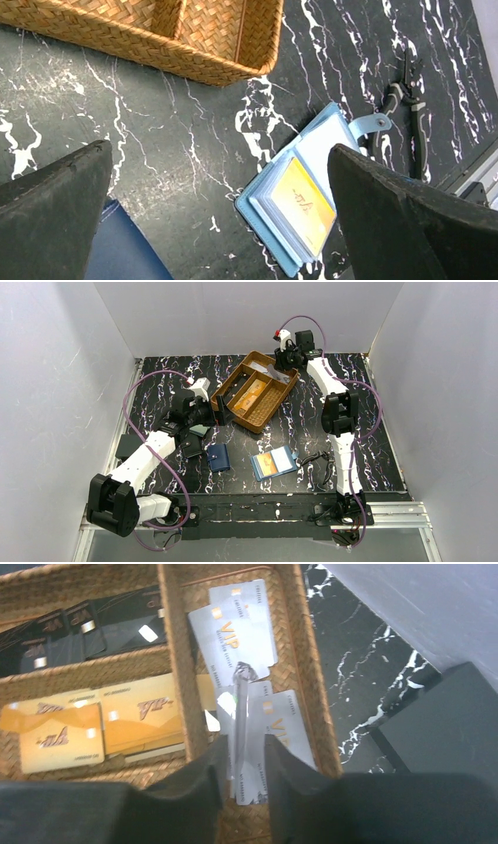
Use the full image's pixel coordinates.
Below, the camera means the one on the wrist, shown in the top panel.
Exercise: find the lateral displacement from the fingertips to the basket at <125, 33>. In centimetres, please. Tell me briefly.
=> 6.3 cm left, more or less.
What's the approach-axis offset to the basket at <125, 33> from the fingertips? In centimetres, please. Tell me briefly.
=> 10.8 cm forward.
